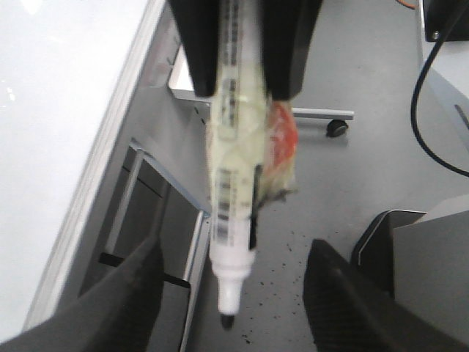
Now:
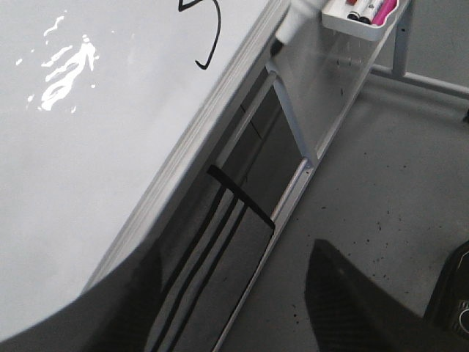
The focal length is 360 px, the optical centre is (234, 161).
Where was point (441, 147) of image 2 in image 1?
[317, 163]
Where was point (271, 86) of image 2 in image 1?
[143, 160]
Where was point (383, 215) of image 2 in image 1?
[289, 236]
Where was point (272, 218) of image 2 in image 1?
[185, 278]
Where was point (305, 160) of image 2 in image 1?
[201, 212]
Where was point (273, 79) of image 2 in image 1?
[142, 155]
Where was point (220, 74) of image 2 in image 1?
[80, 174]
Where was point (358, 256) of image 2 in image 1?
[280, 281]
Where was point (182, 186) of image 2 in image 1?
[68, 290]
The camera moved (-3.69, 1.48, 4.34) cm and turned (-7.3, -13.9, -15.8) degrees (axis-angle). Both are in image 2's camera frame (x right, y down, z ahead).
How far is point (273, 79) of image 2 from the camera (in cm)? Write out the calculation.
In image 1: (142, 155)
Lens distortion: small
With the camera's turn undone = (142, 155) rotated by (7.3, 13.9, 15.8) degrees = (241, 97)
Disparity in x = 241 - 273 = -32 px
Pixels from centre = 241 - 234 = 7 px
Depth = (focal length * move right - pixels from centre * move ahead) / disparity = (360 * (-3.69) - 7 * 4.34) / (-32) = (-1328.4 - 30.38) / (-32) = -1358.78 / (-32) = 42.5 cm
